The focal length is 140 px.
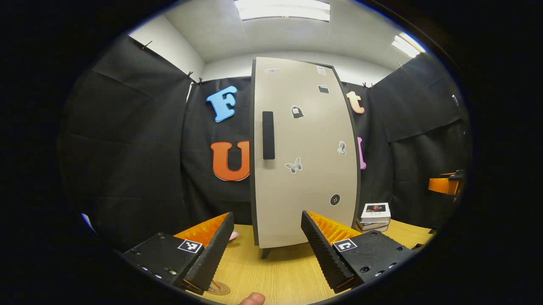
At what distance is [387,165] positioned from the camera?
2.743 feet

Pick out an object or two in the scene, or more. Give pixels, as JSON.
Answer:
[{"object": "closed cabinet door", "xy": [303, 156]}, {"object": "light wooden table", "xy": [280, 275]}]

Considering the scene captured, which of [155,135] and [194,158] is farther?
[194,158]

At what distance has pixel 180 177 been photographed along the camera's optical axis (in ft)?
2.513

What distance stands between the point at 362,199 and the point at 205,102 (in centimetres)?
147.0

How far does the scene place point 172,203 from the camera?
64.2 cm

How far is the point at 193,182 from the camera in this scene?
78.9 centimetres

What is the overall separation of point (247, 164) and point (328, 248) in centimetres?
76.5

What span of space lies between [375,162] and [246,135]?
40.49 inches

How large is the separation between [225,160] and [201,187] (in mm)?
265

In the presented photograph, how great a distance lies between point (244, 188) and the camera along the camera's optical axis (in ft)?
2.567

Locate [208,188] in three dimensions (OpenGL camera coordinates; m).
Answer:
(-0.399, -0.258, -0.790)

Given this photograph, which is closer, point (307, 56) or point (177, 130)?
point (177, 130)

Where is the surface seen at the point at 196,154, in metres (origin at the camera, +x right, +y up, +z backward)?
(-0.492, -0.008, -0.810)

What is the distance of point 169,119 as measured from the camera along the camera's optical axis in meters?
0.672

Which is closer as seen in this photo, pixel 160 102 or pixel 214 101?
pixel 160 102

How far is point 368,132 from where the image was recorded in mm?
914

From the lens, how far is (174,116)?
2.327 feet
